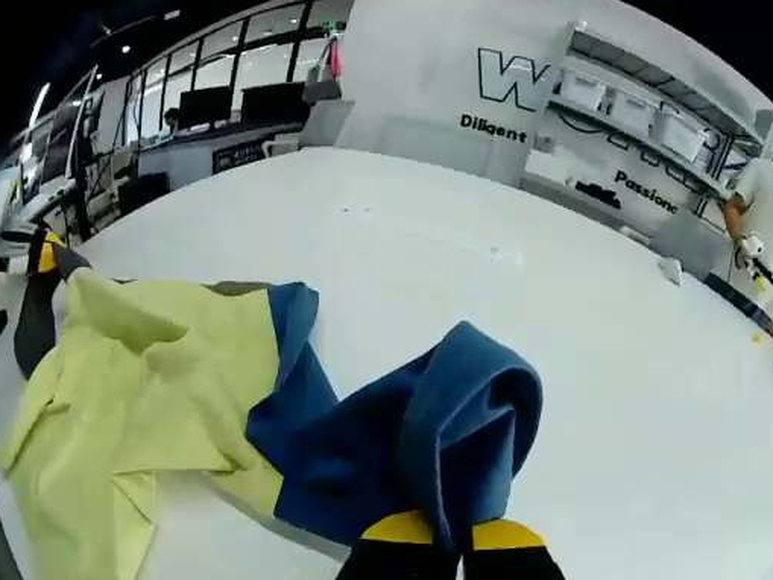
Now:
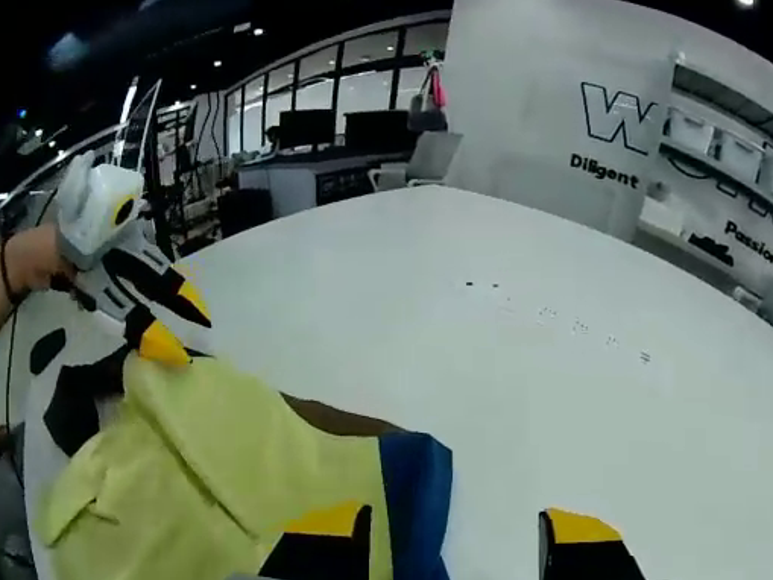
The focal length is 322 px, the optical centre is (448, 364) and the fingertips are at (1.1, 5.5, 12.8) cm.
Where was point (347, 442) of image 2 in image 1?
[244, 297]
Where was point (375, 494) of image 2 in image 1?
[267, 331]
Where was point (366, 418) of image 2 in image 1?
[257, 283]
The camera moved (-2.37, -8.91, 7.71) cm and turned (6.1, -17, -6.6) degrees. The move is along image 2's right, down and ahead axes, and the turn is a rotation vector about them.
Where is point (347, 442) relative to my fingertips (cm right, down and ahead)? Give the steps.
Same point in image 1: (244, 297)
Lens distortion: too large to triangulate
Estimated depth: about 19.2 cm
Right of the camera: about -6.4 cm
Down from the camera: about 4.9 cm
From the fingertips = (right, down, depth) - fingertips = (-6.4, 4.9, 19.2) - (1.1, 5.5, 12.8) = (-7.5, -0.6, 6.4) cm
Would the fingertips close on that exact spot? no
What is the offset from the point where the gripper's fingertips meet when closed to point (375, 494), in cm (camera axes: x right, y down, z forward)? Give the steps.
Same point in image 1: (267, 331)
Lens distortion: too large to triangulate
Estimated depth: about 16.5 cm
Right of the camera: about -4.0 cm
Down from the camera: about 7.2 cm
From the fingertips = (right, down, depth) - fingertips = (-4.0, 7.2, 16.5) - (1.1, 5.5, 12.8) = (-5.1, 1.7, 3.7) cm
Would the fingertips close on that exact spot? no
